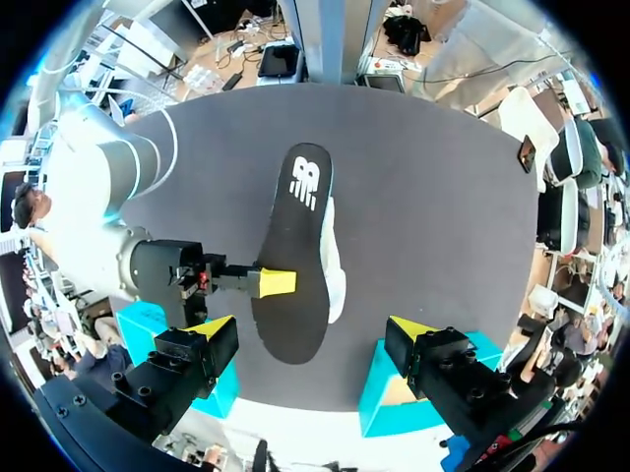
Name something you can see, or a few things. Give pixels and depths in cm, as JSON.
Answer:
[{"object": "shoe", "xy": [337, 266], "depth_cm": 39.1}, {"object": "insole", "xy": [296, 256], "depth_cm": 21.7}]

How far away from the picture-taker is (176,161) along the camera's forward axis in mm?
462

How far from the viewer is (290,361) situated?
22.5cm

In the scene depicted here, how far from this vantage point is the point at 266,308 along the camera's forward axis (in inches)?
8.61

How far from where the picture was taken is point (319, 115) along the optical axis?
0.426 m

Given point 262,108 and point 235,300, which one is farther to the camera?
point 235,300

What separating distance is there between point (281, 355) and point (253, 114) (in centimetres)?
51.3

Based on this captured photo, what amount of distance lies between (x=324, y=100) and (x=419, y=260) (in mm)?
448

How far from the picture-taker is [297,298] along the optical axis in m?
0.219

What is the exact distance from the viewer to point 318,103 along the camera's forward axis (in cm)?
42.2

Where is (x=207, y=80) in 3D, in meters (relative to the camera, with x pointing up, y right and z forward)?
(1.101, -0.723, 0.963)

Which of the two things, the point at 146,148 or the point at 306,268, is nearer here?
the point at 306,268

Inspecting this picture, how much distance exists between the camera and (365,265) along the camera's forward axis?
463 millimetres

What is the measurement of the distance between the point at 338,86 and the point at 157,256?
0.519 m

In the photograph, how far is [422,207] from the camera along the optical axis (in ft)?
1.433

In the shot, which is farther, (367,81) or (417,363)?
(367,81)

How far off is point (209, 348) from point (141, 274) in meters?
0.172

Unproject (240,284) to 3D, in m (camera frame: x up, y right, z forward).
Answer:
(-0.043, -0.071, 0.193)
